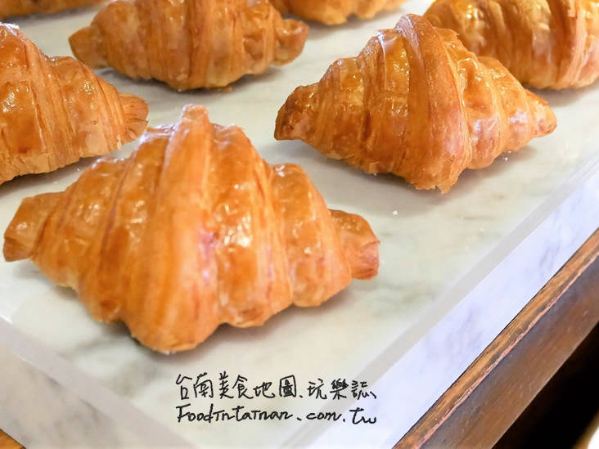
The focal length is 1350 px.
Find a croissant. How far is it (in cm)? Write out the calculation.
Pixel: (191, 236)
Edge pixels: (6, 230), (377, 242)
Size in the image = √((377 − 6)² + (242 − 230)²) = 371 px
Actual size ≈ 13.2 cm
Distance from the camera = focal length × actual size ÷ size in the image = 1350 × 13.2 ÷ 371 = 48.0 cm
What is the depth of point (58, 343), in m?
0.482
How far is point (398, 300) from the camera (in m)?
0.502
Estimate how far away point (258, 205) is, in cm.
48.1
